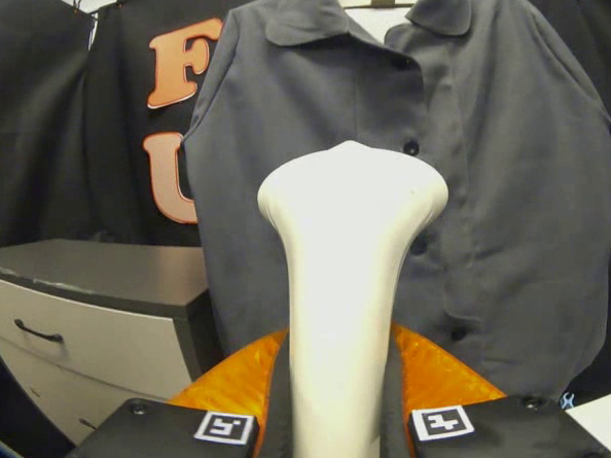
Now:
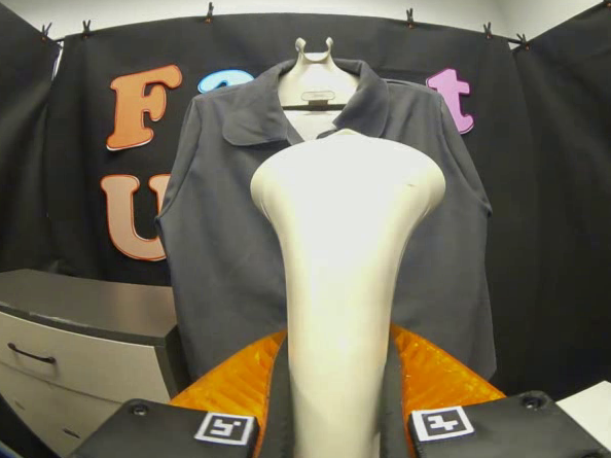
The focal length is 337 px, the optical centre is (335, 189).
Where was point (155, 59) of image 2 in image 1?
[195, 15]
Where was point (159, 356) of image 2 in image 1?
[179, 330]
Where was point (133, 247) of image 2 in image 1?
[176, 208]
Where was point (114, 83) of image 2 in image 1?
[153, 43]
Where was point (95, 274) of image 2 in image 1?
[135, 237]
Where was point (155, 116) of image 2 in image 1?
[198, 69]
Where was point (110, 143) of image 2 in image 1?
[151, 101]
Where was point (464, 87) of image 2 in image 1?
hidden
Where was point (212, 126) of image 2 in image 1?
[252, 30]
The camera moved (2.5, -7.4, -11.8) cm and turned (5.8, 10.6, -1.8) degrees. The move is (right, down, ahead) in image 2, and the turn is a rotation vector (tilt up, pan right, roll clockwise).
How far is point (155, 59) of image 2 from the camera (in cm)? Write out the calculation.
Same point in image 1: (195, 15)
Lens distortion: too large to triangulate
Depth ≈ 105.5 cm
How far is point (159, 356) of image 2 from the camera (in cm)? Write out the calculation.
Same point in image 1: (179, 330)
Lens distortion: too large to triangulate
Depth ≈ 34.6 cm
